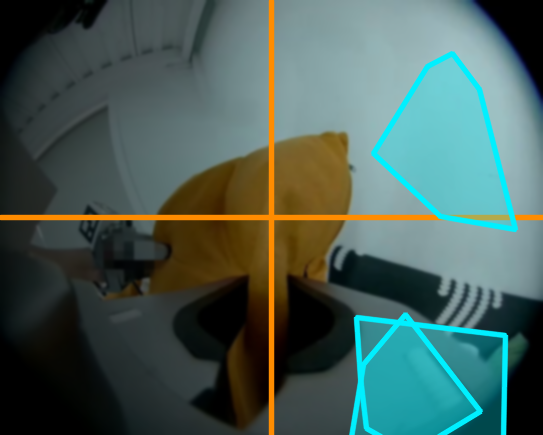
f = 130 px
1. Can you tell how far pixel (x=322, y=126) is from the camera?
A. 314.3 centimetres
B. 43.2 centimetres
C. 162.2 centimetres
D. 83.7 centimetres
B.
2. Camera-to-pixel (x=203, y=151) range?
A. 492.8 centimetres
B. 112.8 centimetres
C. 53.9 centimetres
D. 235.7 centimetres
B.
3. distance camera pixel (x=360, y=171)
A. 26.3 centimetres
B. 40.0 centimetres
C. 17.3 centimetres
B.
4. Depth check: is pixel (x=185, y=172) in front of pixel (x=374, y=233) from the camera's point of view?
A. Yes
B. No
B.
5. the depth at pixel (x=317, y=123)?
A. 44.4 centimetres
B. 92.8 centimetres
A.
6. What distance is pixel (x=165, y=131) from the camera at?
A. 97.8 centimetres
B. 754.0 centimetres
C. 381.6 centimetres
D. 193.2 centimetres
A.
